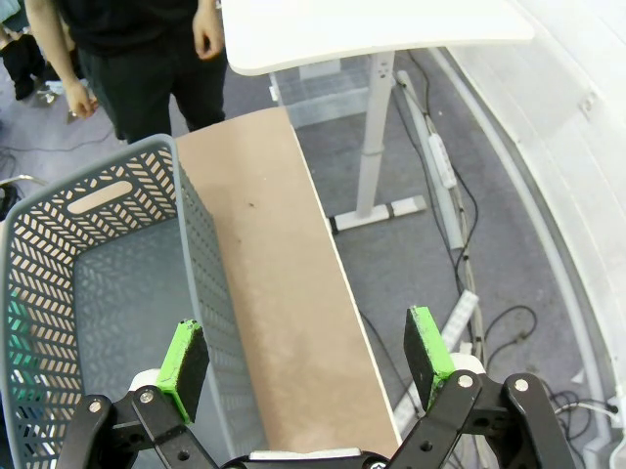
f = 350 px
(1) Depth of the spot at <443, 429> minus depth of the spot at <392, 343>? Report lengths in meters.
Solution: -1.106 metres.
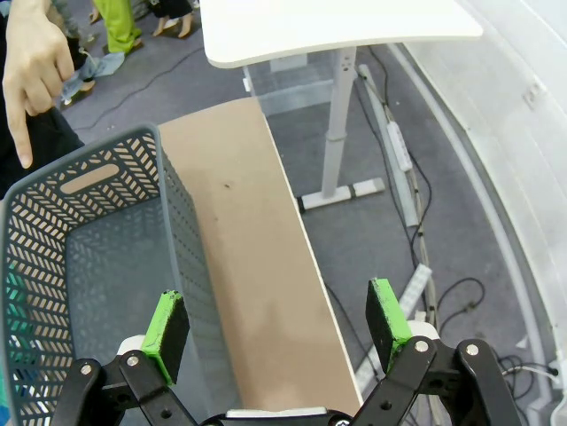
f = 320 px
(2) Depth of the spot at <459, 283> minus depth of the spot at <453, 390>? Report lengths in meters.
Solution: 1.099 metres.
